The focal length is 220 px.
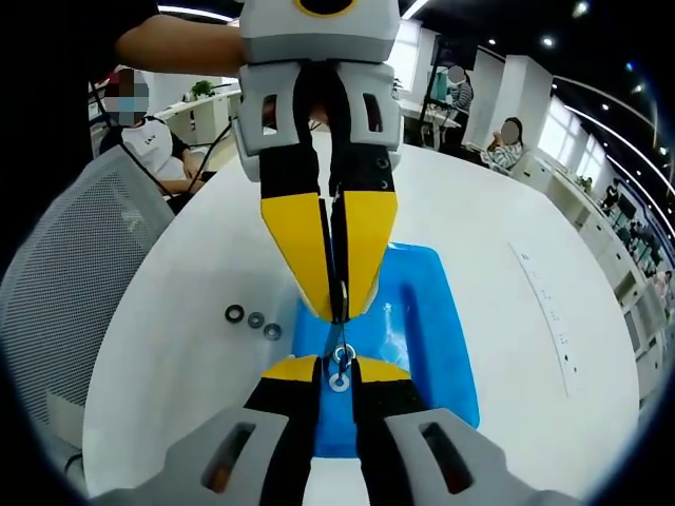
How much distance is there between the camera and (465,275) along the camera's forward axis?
10.10 inches

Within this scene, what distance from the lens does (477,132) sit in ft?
10.101

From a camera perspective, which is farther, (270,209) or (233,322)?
(233,322)

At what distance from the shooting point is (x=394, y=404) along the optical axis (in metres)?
0.064

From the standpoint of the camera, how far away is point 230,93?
2.495 meters

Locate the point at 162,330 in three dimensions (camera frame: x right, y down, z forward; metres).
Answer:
(-0.174, 0.072, 0.160)

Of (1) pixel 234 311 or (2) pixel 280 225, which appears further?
(1) pixel 234 311

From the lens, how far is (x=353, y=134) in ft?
0.273

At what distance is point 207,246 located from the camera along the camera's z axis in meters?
0.244

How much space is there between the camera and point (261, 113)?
7.8 centimetres

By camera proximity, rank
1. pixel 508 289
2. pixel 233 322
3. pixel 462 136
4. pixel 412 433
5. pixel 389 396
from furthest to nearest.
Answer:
pixel 462 136, pixel 508 289, pixel 233 322, pixel 389 396, pixel 412 433

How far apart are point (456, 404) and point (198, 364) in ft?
0.681

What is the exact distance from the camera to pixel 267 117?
3.20 inches

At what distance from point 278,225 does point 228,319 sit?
153 millimetres

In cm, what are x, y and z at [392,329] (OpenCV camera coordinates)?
(5.0, 6.7, 19.6)

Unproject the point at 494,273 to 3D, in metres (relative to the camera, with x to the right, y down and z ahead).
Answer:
(0.224, 0.023, 0.265)

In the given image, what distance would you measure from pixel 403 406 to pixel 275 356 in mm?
134

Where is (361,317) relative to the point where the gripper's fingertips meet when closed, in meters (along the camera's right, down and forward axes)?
(0.017, -0.006, 0.076)

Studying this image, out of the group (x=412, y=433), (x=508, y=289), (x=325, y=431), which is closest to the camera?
(x=412, y=433)

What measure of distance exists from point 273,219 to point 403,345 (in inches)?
6.52

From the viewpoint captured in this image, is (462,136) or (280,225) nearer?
(280,225)

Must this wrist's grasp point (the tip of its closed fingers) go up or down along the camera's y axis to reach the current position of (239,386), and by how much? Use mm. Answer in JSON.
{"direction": "down", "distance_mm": 42}

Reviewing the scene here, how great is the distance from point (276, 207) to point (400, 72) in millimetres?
4310

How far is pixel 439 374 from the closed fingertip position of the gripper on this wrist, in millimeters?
86

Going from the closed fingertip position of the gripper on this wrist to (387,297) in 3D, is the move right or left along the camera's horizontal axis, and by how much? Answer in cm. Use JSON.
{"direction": "right", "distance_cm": 4.5}

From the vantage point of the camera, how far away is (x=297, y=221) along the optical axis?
7.5 centimetres

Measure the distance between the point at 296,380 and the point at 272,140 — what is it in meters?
0.097
